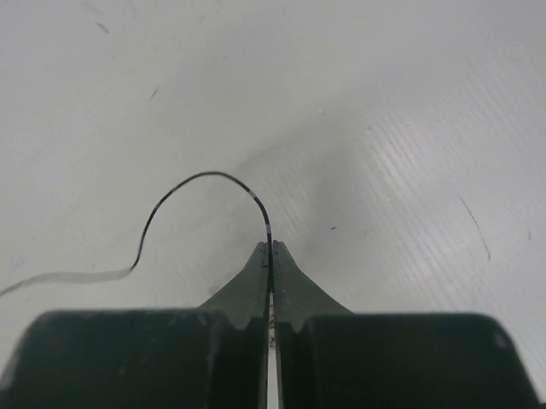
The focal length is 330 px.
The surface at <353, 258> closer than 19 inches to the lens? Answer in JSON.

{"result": true}

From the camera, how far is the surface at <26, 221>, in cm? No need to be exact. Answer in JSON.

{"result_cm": 30}

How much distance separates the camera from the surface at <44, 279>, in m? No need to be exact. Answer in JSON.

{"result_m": 0.31}

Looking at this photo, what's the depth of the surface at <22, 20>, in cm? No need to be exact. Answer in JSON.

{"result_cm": 28}

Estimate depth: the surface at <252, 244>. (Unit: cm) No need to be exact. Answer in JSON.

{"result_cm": 26}

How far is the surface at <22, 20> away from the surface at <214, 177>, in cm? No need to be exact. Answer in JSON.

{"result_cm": 21}

